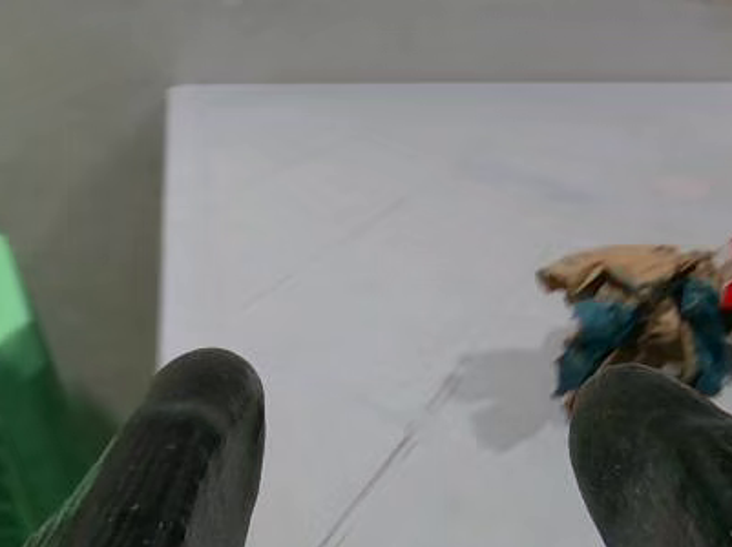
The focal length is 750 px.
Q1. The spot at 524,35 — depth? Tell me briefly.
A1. Maybe 91.9 centimetres.

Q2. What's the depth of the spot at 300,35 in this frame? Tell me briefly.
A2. Approximately 88.9 centimetres.

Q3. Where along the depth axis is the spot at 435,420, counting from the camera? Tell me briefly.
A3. It's roughly 29.0 centimetres from the lens.

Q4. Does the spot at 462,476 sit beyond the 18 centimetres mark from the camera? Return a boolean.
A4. True

